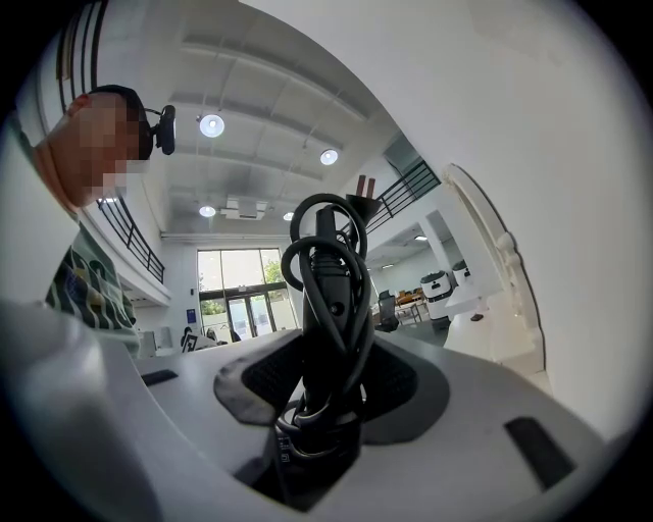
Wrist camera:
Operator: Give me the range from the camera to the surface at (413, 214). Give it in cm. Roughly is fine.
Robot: Depth: 349 cm.
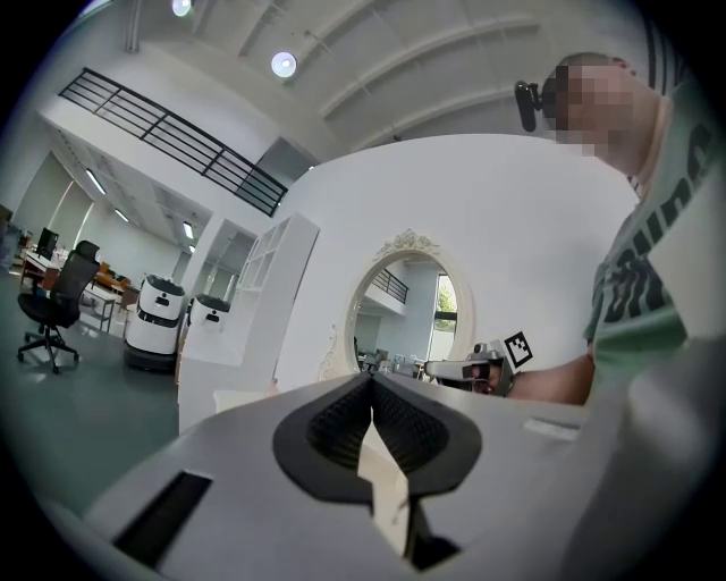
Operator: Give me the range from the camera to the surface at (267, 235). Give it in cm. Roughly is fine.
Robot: Depth: 154 cm.
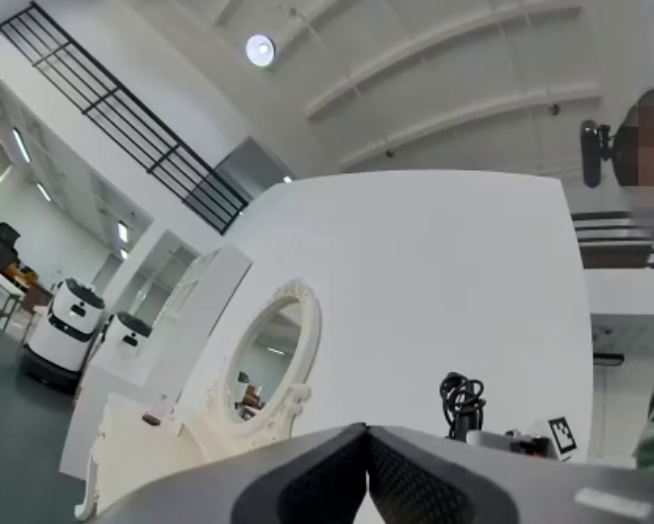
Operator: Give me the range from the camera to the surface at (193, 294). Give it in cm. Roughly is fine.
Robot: Depth: 153 cm.
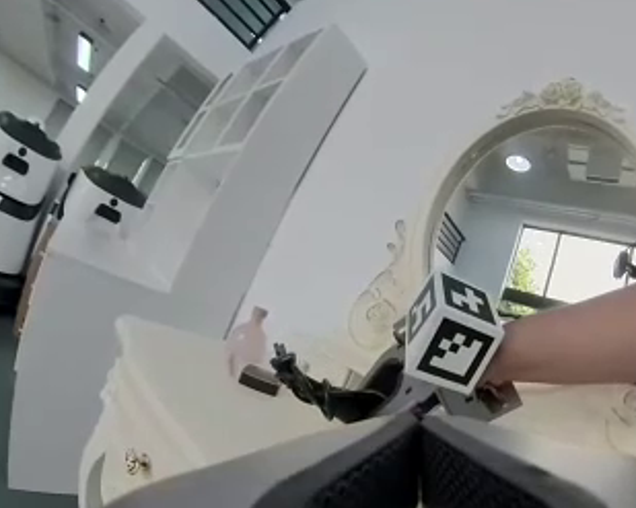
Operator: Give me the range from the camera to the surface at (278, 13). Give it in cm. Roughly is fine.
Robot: Depth: 311 cm.
